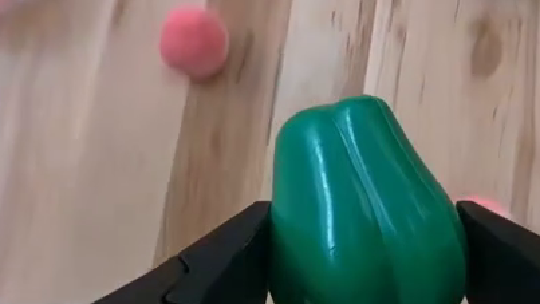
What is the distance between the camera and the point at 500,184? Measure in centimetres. ~21.9 centimetres
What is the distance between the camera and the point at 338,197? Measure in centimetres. ~8.6 centimetres
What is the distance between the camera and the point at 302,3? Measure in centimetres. ~22.8 centimetres
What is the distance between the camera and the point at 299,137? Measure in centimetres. ~9.6 centimetres
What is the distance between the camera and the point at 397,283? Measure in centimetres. ~8.1 centimetres
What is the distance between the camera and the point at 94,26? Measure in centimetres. ~22.7 centimetres
